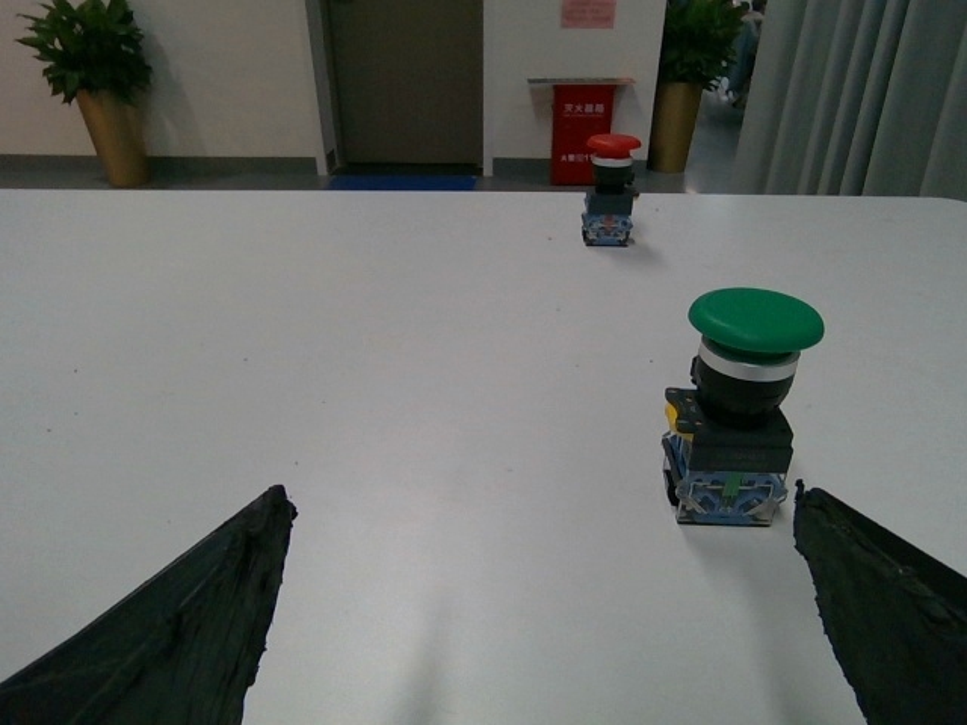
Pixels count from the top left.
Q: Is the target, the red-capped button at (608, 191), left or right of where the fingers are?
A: Easy: right.
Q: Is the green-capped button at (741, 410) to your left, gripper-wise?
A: No.
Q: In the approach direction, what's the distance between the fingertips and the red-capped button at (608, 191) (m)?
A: Roughly 0.368 m.
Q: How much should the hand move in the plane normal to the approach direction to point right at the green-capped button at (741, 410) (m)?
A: It's 0.074 m to the right and 0.037 m down.
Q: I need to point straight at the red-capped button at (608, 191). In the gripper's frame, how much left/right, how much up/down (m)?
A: The sideways and vertical offset from the gripper's axis to the red-capped button at (608, 191) is 0.081 m to the right and 0.037 m down.
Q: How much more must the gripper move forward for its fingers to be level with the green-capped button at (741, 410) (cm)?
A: 8.3 cm from the fingertips.
